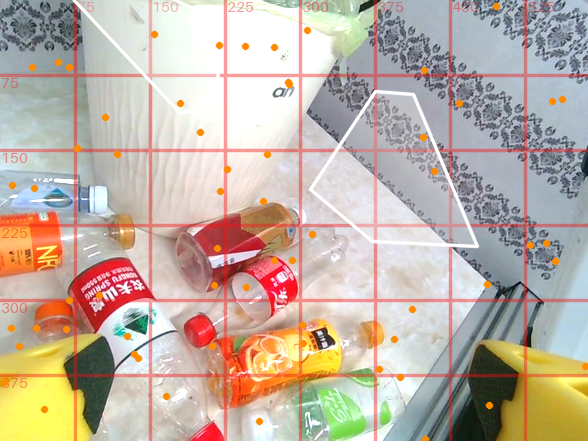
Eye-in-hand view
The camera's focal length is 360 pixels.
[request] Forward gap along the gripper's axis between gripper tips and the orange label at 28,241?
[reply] 21.6 cm
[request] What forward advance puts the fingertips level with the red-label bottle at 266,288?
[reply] 24.5 cm
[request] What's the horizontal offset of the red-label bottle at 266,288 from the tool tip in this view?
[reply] 2.5 cm left
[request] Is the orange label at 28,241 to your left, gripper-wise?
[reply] Yes
